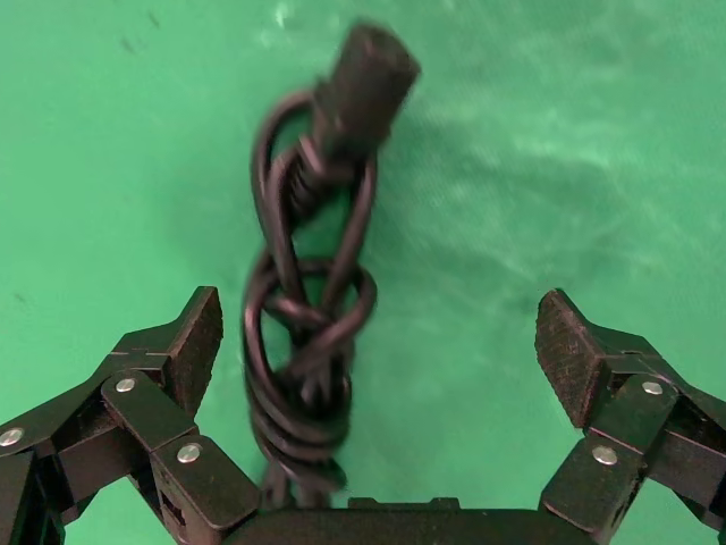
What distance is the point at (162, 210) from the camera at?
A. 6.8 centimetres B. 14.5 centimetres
B. 14.5 centimetres
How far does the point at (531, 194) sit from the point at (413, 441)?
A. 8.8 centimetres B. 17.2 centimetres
A. 8.8 centimetres
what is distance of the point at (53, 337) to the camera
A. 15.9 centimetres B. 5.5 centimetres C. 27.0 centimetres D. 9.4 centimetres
A. 15.9 centimetres
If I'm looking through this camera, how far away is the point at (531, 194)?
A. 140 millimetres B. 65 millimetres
A. 140 millimetres
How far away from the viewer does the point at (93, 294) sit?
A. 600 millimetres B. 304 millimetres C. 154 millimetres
C. 154 millimetres
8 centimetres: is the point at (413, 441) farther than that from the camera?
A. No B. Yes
B. Yes
